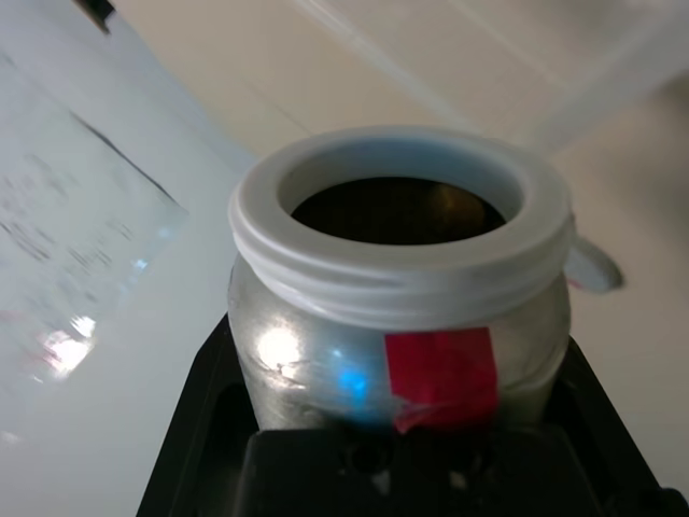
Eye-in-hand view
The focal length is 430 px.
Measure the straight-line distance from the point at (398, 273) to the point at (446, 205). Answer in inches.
1.6

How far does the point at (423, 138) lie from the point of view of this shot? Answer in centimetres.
9.0

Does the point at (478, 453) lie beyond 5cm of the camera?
Yes.

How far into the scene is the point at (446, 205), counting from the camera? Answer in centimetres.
9.3

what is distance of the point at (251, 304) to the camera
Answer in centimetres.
7.1

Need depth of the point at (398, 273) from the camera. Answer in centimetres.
5.8

